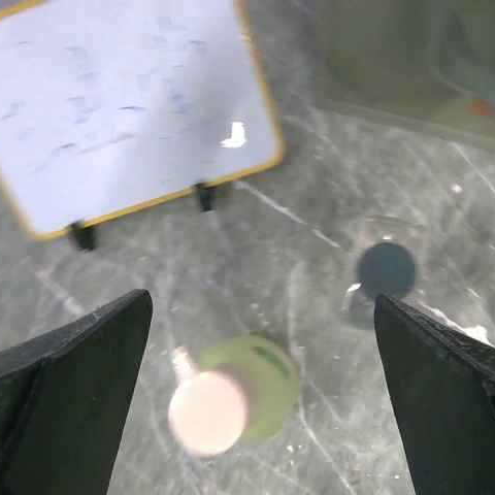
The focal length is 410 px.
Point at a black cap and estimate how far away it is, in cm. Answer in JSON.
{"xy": [386, 270], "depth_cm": 23.5}
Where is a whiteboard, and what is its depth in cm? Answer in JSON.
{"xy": [99, 107], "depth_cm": 39.8}
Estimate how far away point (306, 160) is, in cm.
44.1
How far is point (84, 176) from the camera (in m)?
0.424
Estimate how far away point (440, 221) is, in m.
0.406
